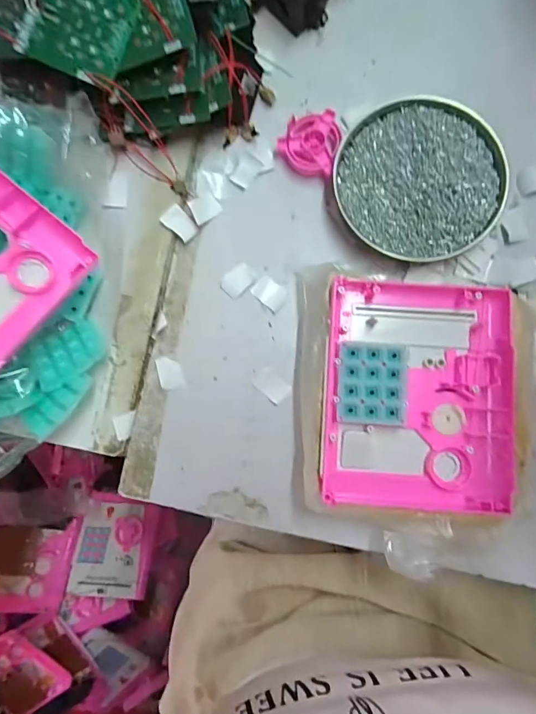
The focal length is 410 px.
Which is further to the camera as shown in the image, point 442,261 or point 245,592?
point 245,592

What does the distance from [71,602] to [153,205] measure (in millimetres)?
681

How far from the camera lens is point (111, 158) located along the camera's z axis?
355mm

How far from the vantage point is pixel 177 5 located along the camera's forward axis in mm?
306

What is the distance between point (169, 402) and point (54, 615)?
1.847 ft

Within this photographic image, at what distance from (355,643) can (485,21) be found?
1.841 feet

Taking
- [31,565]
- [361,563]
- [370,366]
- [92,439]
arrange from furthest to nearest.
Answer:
[31,565], [361,563], [92,439], [370,366]

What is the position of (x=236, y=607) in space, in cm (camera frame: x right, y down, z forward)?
(-3.0, 24.0, 39.0)

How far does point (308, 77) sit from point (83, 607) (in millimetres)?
817

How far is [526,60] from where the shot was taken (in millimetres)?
369

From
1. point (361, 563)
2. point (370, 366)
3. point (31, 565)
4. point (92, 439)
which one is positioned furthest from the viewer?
point (31, 565)

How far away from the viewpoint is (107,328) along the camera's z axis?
1.123 ft

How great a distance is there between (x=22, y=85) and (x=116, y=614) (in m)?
0.740

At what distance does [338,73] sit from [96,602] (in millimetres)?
814

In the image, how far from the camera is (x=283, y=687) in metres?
0.250

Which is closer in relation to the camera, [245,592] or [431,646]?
[431,646]

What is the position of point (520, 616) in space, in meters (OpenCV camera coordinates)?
(0.236, 0.243, 0.382)

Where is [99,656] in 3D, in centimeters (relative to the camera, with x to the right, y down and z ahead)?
(-29.3, 52.1, 70.6)

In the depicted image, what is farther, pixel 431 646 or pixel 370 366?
pixel 431 646

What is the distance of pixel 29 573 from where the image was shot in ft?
2.141

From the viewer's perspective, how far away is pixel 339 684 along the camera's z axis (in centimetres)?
24.7

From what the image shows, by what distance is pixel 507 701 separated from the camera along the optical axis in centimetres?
23.0

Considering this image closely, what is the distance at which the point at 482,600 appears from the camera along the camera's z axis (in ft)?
1.252
